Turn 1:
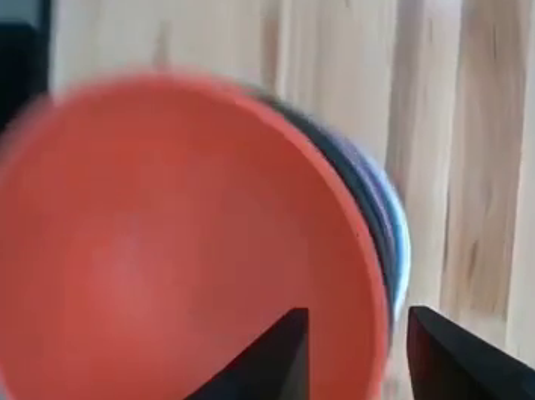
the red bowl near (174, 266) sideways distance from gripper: 3 inches to the left
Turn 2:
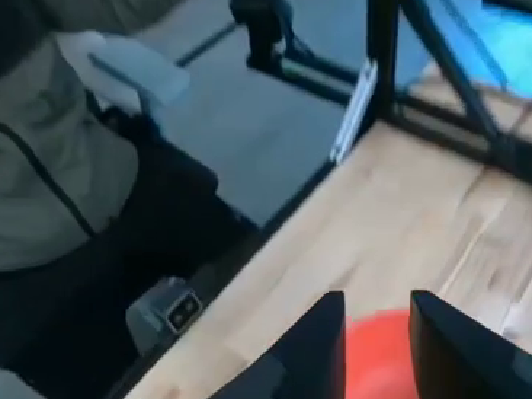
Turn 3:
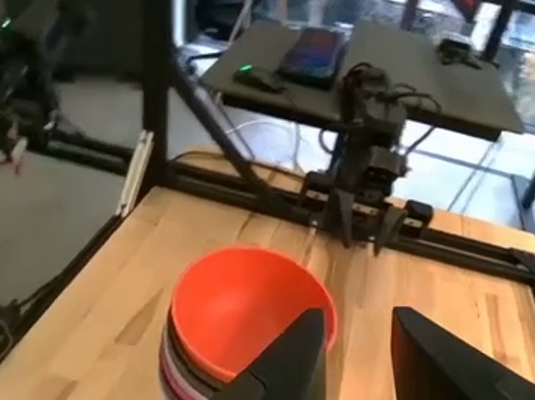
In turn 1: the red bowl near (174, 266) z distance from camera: 8 inches
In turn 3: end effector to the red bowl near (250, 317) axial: 13 inches
